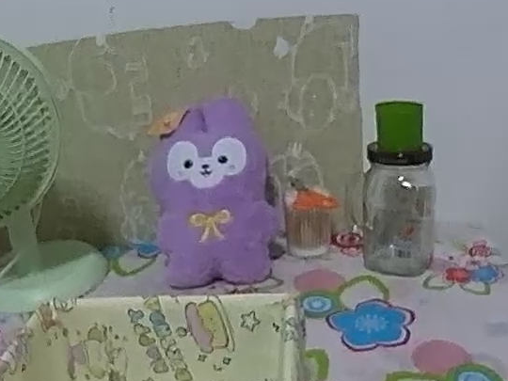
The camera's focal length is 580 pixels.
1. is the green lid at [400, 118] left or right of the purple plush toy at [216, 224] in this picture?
right
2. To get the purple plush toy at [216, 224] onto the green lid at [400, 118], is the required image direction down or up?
up
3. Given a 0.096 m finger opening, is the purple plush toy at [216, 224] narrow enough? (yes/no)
no
